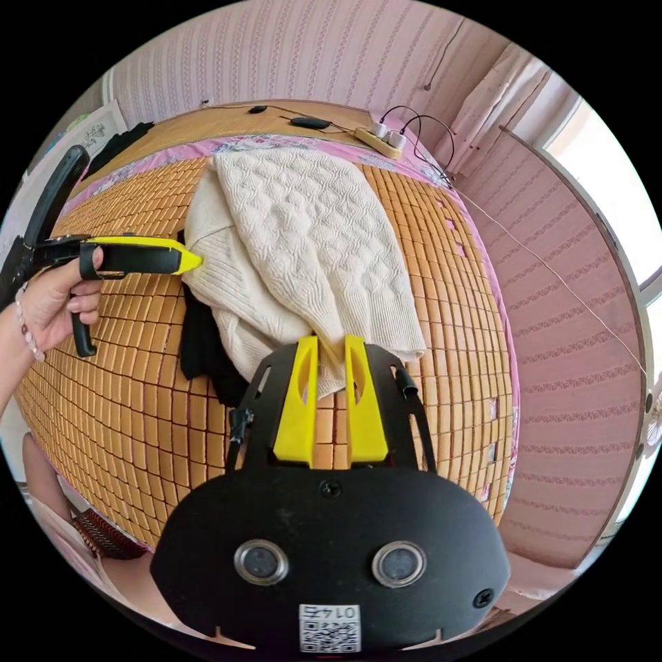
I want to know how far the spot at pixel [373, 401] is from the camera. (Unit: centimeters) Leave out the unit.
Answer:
7.6
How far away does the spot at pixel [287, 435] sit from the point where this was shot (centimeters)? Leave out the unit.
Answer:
6.4
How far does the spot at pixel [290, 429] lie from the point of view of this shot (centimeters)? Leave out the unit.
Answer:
6.6
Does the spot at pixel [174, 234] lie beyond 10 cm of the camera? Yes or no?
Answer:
Yes.
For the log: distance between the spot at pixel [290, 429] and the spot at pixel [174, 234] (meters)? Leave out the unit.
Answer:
0.340
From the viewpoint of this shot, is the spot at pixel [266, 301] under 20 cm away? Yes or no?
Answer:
Yes.
